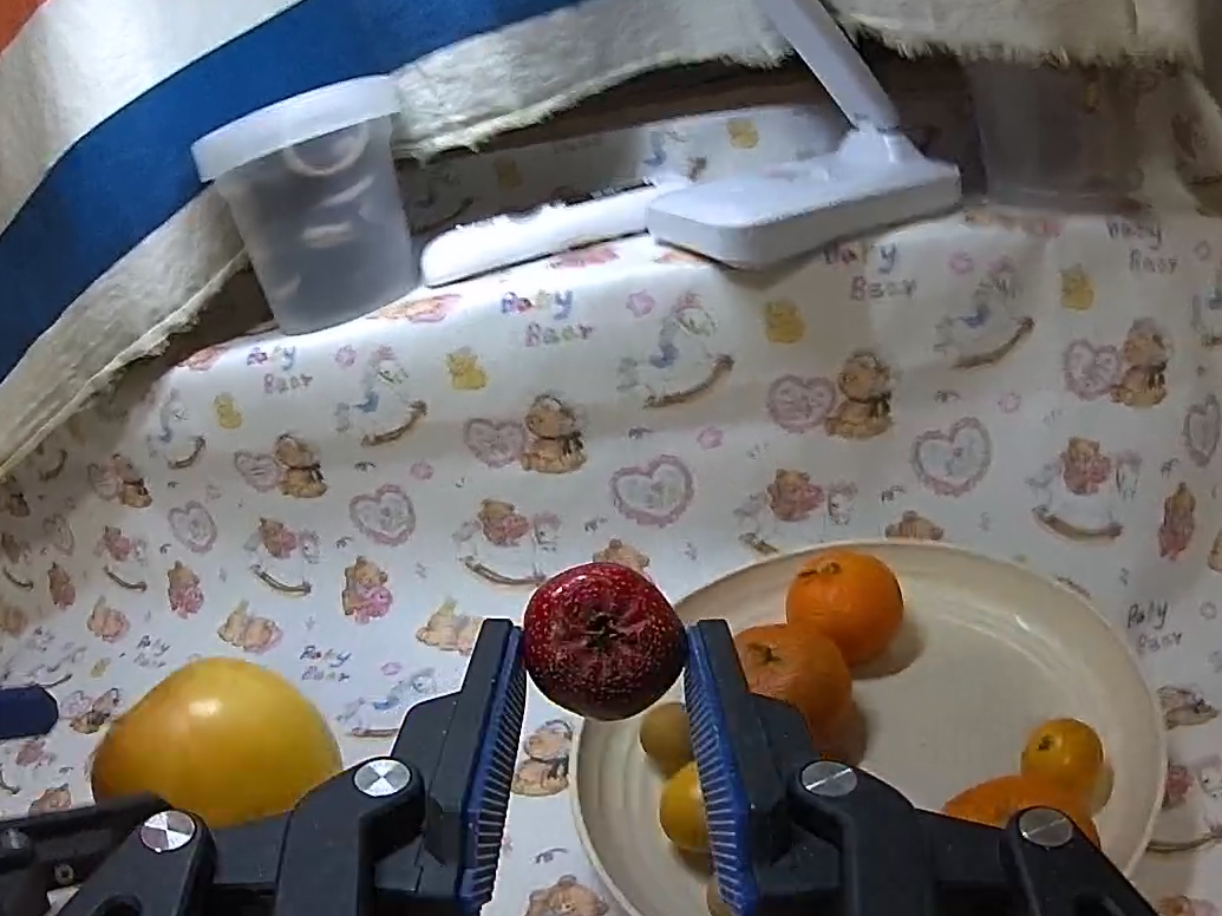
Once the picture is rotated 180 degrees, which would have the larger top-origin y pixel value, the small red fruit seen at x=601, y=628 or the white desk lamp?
the white desk lamp

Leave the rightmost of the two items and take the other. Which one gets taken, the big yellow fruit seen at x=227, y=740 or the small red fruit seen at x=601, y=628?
the big yellow fruit

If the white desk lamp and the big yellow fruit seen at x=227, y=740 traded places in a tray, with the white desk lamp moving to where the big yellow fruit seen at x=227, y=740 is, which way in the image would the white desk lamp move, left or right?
left

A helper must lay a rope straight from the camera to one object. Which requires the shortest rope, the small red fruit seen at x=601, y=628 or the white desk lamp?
the small red fruit

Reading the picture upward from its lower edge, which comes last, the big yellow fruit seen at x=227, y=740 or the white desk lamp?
the white desk lamp

